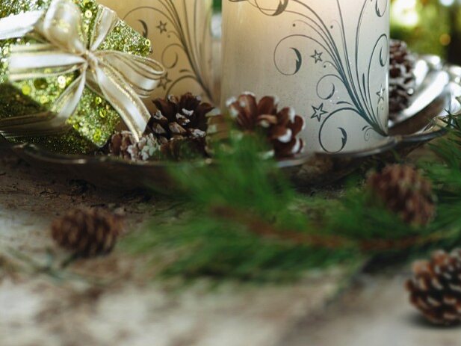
I'd like the distance from the camera to the gold glass ornament ball at pixel x=417, y=10. Answer in a sentence.
From the look of it, the gold glass ornament ball at pixel x=417, y=10 is 29.5 inches from the camera.
Give the depth of the pine cone at pixel x=447, y=287 relative to the camera. Answer in a sentence.
The distance from the camera to the pine cone at pixel x=447, y=287 is 19.2 inches.
From the camera, how far is the small pine cone on tray at pixel x=166, y=131? Answer in a sentence.
The small pine cone on tray at pixel x=166, y=131 is at a depth of 22.7 inches.
In this picture, how far from the camera is point x=414, y=253? Answer in a sentence.
The distance between the lens and point x=414, y=253 is 20.0 inches.
Tell me the distance from the camera to point x=242, y=9. Answer in a sentence.
Measured from the camera, point x=242, y=9 is 22.5 inches away.
Does point x=284, y=36 lie beyond 10 inches of the camera? Write 1 for yes and 0 for no.
1
Please report the distance between the lens and point x=236, y=52. Answer in a sentence.
Point x=236, y=52 lies at roughly 22.7 inches from the camera.
